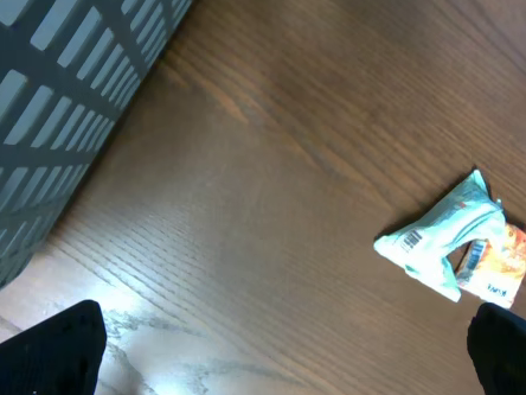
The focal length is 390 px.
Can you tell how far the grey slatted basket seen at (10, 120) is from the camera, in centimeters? around 14.7cm
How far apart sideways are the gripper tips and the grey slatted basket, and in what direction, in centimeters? 10.5cm left
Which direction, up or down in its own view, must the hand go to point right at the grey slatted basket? up
